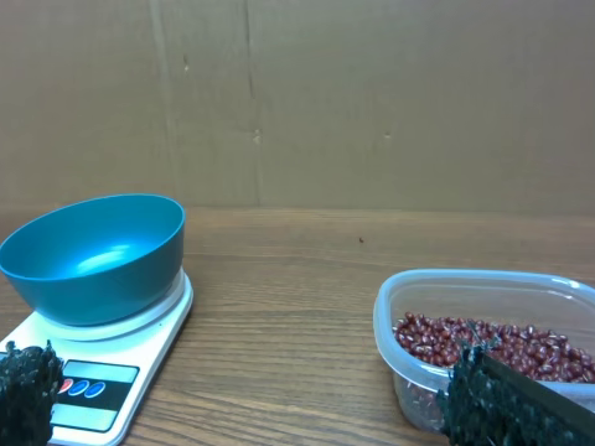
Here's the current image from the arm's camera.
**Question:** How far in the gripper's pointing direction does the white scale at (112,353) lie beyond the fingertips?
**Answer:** Approx. 187 mm

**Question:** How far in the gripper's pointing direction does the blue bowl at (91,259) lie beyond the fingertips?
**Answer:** Approx. 306 mm

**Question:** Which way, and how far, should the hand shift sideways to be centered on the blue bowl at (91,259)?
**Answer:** 185 mm to the left

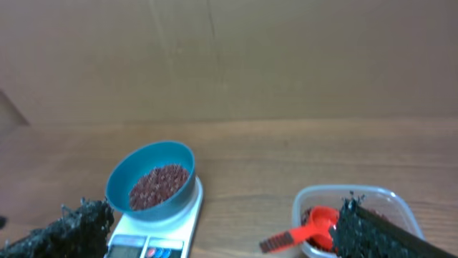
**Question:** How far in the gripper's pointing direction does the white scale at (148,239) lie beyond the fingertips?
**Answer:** Approx. 218 mm

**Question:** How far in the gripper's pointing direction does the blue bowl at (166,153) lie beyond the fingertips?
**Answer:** Approx. 360 mm

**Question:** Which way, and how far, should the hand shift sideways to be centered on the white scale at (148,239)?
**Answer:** 141 mm to the left

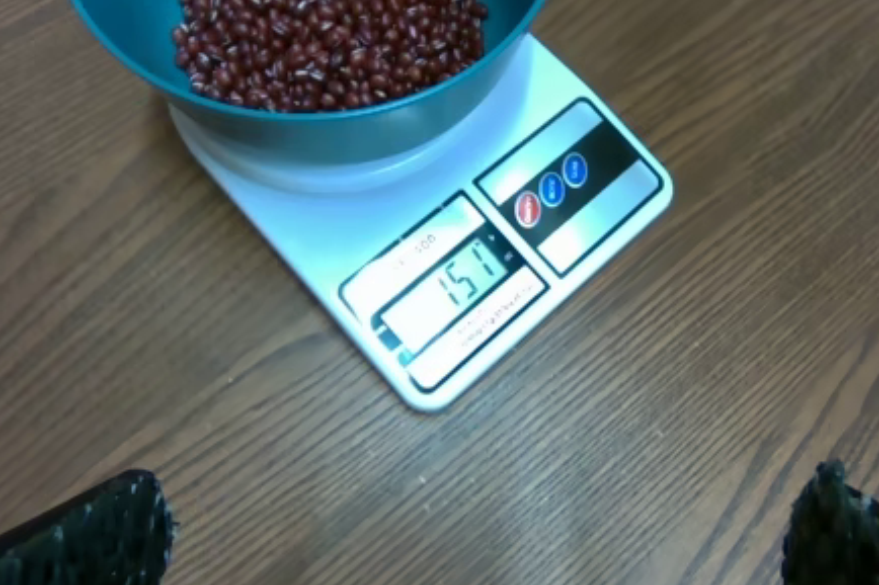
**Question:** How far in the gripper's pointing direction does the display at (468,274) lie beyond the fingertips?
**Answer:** Approx. 171 mm

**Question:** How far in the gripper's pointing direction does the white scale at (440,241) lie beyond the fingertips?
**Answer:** Approx. 179 mm

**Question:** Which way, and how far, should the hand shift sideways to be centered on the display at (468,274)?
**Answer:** 9 mm to the left

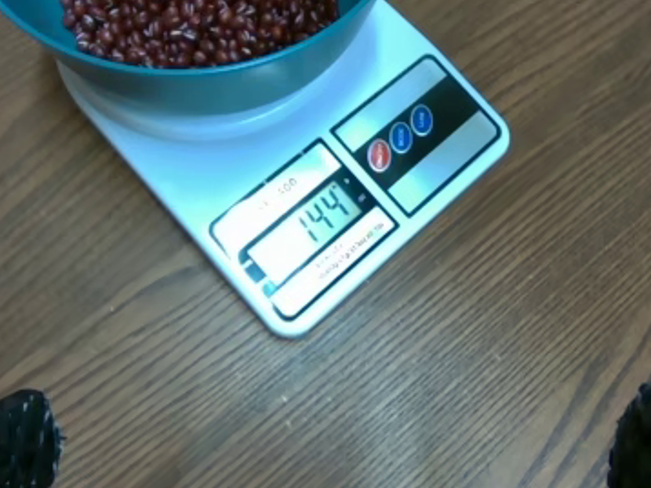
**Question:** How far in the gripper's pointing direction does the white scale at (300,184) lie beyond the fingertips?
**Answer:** Approx. 179 mm

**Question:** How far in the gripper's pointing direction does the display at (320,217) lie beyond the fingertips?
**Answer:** Approx. 170 mm

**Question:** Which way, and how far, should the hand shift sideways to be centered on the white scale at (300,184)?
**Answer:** 21 mm to the left

